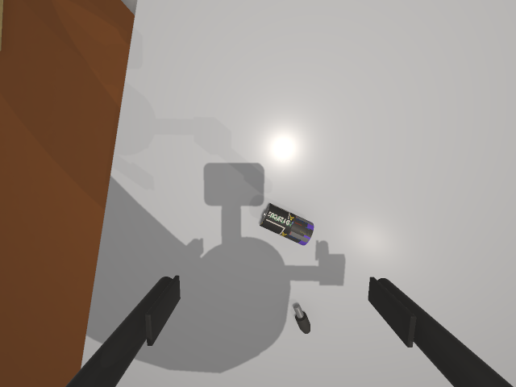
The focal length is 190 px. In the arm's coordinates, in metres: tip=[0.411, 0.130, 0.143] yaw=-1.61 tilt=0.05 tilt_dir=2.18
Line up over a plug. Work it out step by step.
Plug: pixel (301, 319)
Where the gripper would land: (270, 226)
Gap right in the picture ≈ 0.038 m
Gap up in the picture ≈ -0.106 m
Picture right, in the arm's axes = (cos(yaw), sin(yaw)) = (cos(-1.61), sin(-1.61)) = (-0.039, -0.999)
Picture up, in the arm's axes = (-sin(yaw), cos(yaw)) = (0.999, -0.039)
Move = gap right · picture right + gap up · picture up = 0.038 · (-0.039, -0.999) + (-0.106) · (0.999, -0.039) = (-0.107, -0.034) m
New position = tip + move = (0.411, 0.130) + (-0.107, -0.034) = (0.304, 0.096) m
Length of the move = √((-0.107)² + (-0.034)²) = 0.112 m
Lined up before the move (within 0.02 m)? 0.112 ≥ 0.02, so no
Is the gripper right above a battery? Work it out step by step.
Battery: pixel (287, 224)
Where the gripper would land: (270, 226)
Gap right in the picture ≈ 0.017 m
Gap up in the picture ≈ 0.012 m
Picture right, in the arm's axes = (cos(yaw), sin(yaw)) = (cos(-1.61), sin(-1.61)) = (-0.039, -0.999)
Picture up, in the arm's axes = (-sin(yaw), cos(yaw)) = (0.999, -0.039)
Move = gap right · picture right + gap up · picture up = 0.017 · (-0.039, -0.999) + 0.012 · (0.999, -0.039) = (0.011, -0.017) m
New position = tip + move = (0.411, 0.130) + (0.011, -0.017) = (0.422, 0.113) m
Length of the move = √(0.011² + (-0.017)²) = 0.02025 m
Lined up (within 0.02 m)? 0.02025 ≥ 0.02, so no
